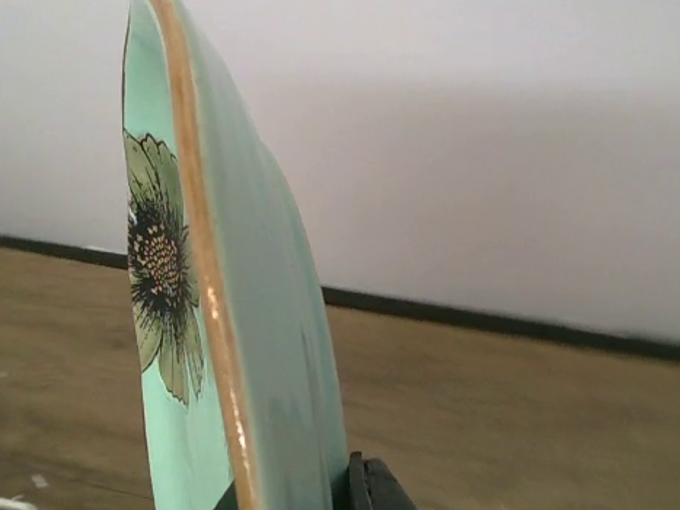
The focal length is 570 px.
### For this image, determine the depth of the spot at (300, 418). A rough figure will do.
8 centimetres

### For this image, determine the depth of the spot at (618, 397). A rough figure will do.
47 centimetres

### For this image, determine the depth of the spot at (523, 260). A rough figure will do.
50 centimetres

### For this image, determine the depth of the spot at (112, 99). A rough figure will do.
49 centimetres

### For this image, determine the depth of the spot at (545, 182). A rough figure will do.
44 centimetres

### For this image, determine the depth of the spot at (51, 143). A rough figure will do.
55 centimetres

